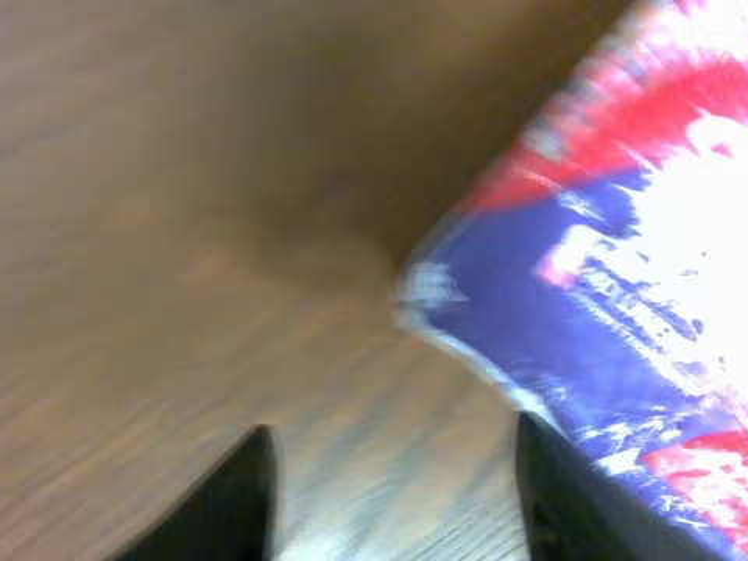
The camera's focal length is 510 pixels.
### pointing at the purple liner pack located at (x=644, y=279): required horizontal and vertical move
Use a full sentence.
For a straight-on approach to the purple liner pack located at (x=644, y=279), shift the end effector 6.0 cm to the right and 2.3 cm up.

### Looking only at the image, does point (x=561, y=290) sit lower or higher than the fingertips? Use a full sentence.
In the image, point (x=561, y=290) appears higher than the fingertips.

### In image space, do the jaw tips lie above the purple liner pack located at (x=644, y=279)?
No.

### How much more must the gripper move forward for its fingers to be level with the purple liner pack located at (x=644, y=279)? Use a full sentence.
Along where the gripper points, the separation between its tips and the purple liner pack located at (x=644, y=279) is 3.3 cm.

